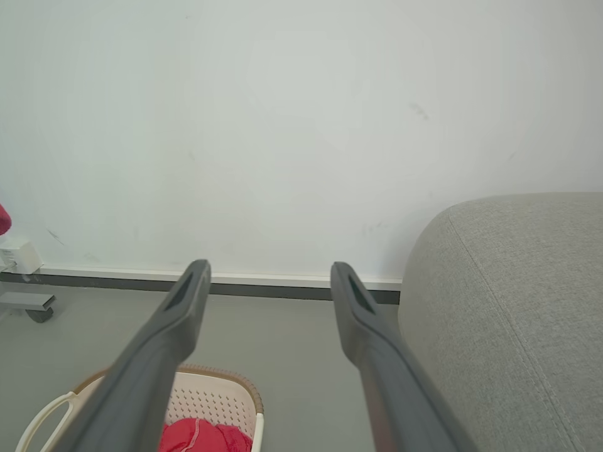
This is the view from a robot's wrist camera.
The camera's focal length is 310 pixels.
Tell me the depth offset from the basket at [225, 392] to point [268, 241]. A rough figure will do. 27 cm more distance.
Kindly provide the distance between point [113, 334] and the basket at [225, 392]. A rough figure will do. 43 cm
What's nearer the camera in this picture, point [171, 304] or point [12, 248]? Closer: point [171, 304]
What distance is there between point [268, 241] and point [12, 248]? A rough figure will do. I get 73 cm.
How far away from the viewer does point [151, 134] sit? A rough figure will do. The camera is 62 cm from point [151, 134].
Depth order question: does point [243, 394] come after point [113, 334] going away from the camera? no
